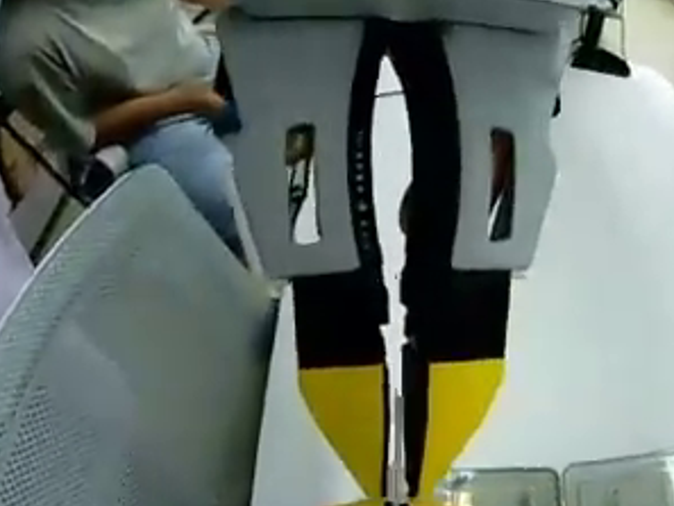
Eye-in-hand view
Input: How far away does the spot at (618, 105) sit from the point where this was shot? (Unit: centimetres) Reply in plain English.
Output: The range from the camera to the spot at (618, 105) is 61 cm.
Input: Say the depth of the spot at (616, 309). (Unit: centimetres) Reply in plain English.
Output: The distance from the camera to the spot at (616, 309) is 38 cm.
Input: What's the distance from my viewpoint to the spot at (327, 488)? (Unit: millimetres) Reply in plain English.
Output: The camera sees the spot at (327, 488) at a depth of 295 mm.
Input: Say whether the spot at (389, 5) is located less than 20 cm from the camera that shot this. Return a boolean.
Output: true
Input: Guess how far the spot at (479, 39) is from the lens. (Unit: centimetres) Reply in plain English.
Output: Looking through the camera, the spot at (479, 39) is about 10 cm away.
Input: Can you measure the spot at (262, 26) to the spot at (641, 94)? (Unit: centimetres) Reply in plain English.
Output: The spot at (641, 94) lies at a distance from the spot at (262, 26) of about 77 cm.
